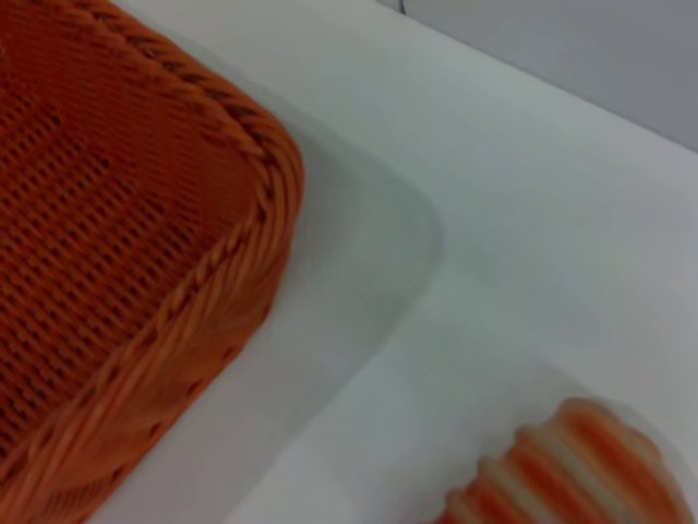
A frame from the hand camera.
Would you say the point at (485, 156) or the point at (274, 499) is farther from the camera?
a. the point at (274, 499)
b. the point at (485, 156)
b
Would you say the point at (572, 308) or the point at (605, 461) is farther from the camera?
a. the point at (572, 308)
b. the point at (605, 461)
a
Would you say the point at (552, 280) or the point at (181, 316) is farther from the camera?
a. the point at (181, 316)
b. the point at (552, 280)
b
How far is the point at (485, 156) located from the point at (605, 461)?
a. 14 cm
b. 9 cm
a
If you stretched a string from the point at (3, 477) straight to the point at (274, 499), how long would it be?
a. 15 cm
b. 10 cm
b
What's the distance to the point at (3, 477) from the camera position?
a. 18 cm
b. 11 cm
a
